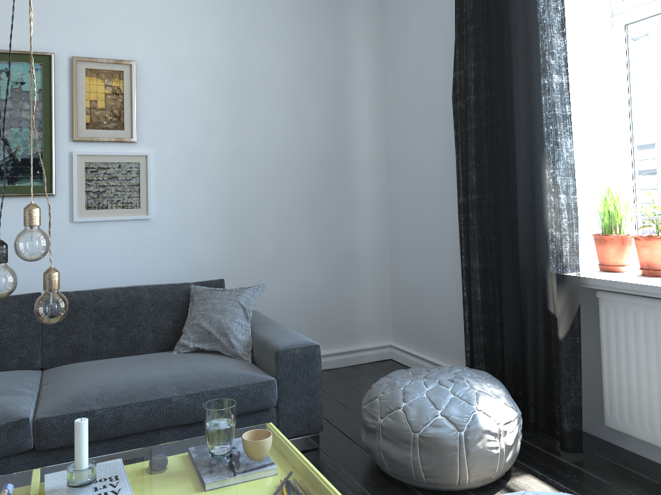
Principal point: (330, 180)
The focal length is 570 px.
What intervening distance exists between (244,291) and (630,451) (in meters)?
1.93

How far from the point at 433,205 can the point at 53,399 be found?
2342 millimetres

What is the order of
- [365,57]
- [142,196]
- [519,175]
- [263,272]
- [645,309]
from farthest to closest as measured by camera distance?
[365,57] > [263,272] > [142,196] > [519,175] > [645,309]

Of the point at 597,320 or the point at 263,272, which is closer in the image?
the point at 597,320

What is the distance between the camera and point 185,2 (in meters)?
3.61

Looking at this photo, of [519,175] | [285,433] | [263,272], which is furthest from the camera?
[263,272]

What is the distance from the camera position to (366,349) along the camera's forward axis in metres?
4.00

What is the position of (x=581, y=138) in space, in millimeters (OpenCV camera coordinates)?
(1266, -207, 2869)

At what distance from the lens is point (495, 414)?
2220mm

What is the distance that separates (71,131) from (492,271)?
2477 mm

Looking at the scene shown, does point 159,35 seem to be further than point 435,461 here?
Yes

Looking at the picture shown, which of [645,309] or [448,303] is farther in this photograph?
[448,303]

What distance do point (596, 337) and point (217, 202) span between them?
89.6 inches

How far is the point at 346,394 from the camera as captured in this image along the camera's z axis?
132 inches

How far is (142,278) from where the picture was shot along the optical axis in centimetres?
341

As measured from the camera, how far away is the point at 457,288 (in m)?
3.42

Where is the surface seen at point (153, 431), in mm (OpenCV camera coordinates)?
(-719, 1026, 2314)

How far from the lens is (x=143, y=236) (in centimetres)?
343

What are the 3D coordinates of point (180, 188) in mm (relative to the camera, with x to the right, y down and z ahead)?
(-934, 54, 3538)

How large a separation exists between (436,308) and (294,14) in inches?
86.3

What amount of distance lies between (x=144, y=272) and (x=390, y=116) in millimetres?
1981

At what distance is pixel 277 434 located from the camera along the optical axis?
11.1 m

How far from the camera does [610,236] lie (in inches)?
104
